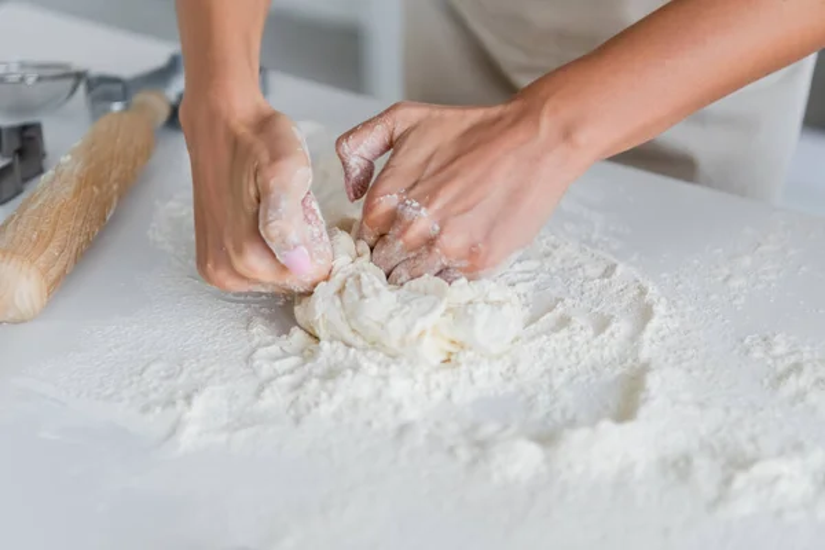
The distance between the lens and the dough at x=409, y=311 is 78.8cm.
Physically, the dough at x=409, y=311 is about 12.0cm in length.
